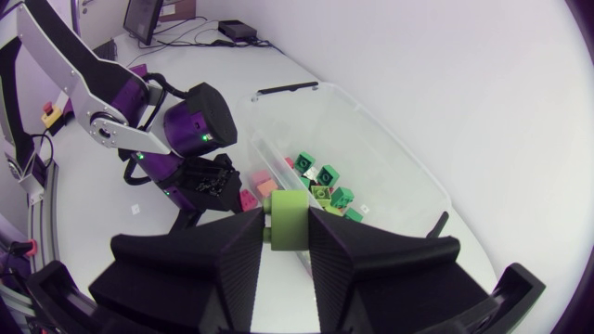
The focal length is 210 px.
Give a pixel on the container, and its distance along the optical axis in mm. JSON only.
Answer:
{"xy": [390, 139], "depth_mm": 285}

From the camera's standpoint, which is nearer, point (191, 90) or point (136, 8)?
point (191, 90)

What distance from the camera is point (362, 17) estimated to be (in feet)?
1.69

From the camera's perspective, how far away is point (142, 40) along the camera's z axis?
2.041 feet

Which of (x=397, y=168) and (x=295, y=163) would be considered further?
(x=295, y=163)

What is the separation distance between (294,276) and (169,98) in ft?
0.98

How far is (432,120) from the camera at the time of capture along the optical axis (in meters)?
0.47

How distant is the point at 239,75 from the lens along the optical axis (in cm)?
64.9

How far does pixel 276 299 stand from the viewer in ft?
0.86

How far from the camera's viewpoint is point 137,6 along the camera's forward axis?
635 mm

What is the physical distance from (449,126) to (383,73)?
0.24 m

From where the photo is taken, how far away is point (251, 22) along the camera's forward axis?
0.97 m

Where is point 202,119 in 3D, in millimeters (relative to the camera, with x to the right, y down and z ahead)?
(-73, -32, 168)

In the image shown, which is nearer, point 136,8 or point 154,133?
point 154,133

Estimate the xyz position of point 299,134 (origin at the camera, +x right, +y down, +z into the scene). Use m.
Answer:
(0.021, -0.043, 0.405)

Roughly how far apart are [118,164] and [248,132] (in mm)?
334

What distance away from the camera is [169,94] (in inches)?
7.40

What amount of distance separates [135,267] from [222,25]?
1162mm

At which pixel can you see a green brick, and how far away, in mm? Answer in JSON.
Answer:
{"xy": [289, 209], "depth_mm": 104}
